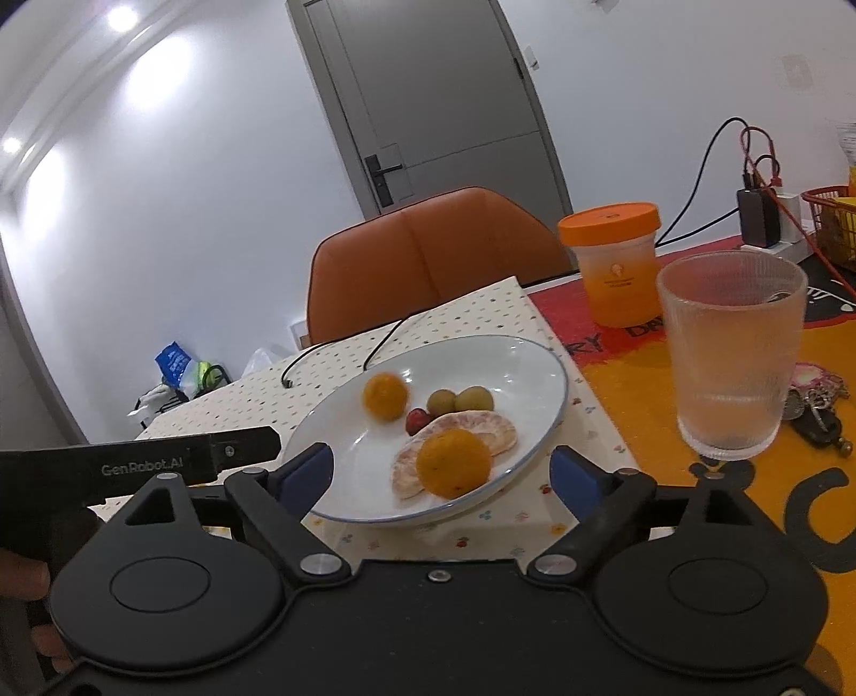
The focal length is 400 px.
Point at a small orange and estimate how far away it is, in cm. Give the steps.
Pixel: (453, 462)
Endpoints: (418, 478), (487, 446)
Span in the image = sqrt((487 - 418)^2 + (478 - 446)^2) = 76 px
Actual span ≈ 4.2 cm
Depth = focal length * actual span / span in the image = 400 * 4.2 / 76 = 22.1 cm
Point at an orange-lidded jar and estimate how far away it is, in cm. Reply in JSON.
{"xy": [610, 240], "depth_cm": 31.4}
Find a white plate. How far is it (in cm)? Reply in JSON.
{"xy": [524, 378], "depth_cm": 28.9}
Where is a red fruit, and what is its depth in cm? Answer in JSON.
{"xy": [417, 419], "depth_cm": 28.2}
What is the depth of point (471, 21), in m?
1.29
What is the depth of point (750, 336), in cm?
13.7
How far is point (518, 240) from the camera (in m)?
0.69
